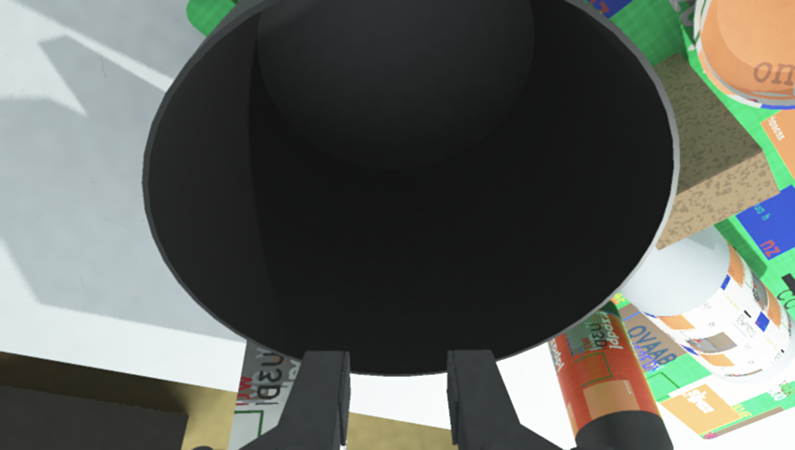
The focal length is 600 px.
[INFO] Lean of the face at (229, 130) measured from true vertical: 9 deg
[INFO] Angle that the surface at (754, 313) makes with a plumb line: 51 deg
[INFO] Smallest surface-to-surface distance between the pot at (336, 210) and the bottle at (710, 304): 6 cm
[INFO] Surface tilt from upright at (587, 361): 0 deg
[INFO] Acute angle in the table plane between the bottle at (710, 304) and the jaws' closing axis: 46 deg
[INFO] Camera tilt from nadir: 42 deg
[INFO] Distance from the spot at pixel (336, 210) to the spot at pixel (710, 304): 23 cm
